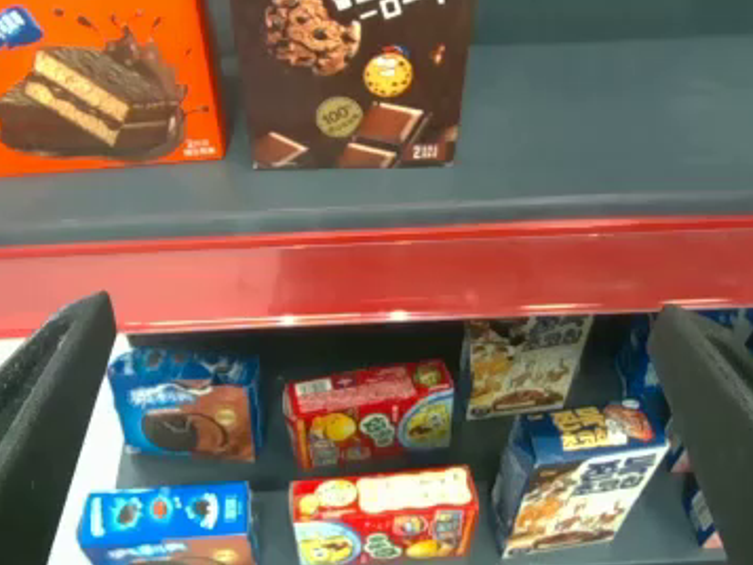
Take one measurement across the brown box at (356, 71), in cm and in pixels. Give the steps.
Actual size: about 8.3 cm
Opposite edges: (241, 71), (462, 71)
Apparent size = 462 - 241 = 221 px
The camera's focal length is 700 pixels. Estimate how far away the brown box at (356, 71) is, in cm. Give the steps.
Depth = focal length * actual size / apparent size = 700 * 8.3 / 221 = 26.3 cm
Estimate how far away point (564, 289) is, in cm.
29.1
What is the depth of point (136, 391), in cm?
62.5
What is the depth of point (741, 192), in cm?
28.4
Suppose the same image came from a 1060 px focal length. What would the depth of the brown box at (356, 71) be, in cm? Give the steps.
Depth = focal length * actual size / apparent size = 1060 * 8.3 / 221 = 39.8 cm
